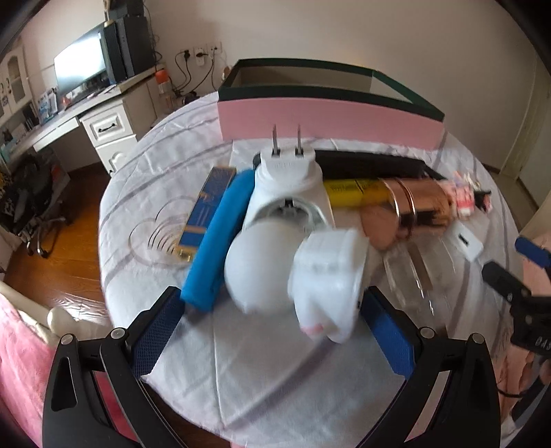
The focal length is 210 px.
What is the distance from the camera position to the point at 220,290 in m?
0.112

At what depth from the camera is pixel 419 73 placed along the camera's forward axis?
3.053 feet

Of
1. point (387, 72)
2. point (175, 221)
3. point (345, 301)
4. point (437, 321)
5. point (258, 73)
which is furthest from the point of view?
point (387, 72)

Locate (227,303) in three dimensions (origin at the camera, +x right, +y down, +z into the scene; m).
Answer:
(-0.023, 0.042, 0.108)

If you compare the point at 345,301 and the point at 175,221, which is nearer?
the point at 345,301

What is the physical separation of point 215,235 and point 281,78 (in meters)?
0.371

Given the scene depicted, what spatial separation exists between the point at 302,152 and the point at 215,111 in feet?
0.747

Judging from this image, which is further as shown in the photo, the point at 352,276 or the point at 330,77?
the point at 330,77

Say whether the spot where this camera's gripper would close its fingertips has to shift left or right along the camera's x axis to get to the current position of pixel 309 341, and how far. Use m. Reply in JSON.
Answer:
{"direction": "right", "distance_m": 0.019}

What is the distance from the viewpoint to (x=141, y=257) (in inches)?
4.94

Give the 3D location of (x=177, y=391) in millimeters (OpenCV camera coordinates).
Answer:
(-49, 87, 78)

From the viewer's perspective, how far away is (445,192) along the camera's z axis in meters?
0.118

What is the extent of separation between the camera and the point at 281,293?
8.7cm

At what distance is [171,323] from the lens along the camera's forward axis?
9.0 centimetres

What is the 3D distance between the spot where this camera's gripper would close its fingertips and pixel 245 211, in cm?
4.7

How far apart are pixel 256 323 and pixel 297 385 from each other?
0.129 ft

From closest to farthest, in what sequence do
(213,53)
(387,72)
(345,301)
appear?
(345,301) < (213,53) < (387,72)

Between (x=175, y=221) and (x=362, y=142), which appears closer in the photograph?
(x=175, y=221)

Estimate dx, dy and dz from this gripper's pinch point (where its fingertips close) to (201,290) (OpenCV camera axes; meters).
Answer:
(-0.034, -0.003, -0.031)

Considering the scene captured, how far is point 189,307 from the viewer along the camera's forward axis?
0.348 ft

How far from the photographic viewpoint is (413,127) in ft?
0.637

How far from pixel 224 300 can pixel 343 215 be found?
98 mm

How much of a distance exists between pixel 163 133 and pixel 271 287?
0.250 metres

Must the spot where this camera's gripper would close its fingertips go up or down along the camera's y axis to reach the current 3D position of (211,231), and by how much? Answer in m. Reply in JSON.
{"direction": "up", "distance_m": 0.032}

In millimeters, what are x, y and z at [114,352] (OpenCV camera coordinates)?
(-57, 46, 51)

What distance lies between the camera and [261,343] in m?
0.094
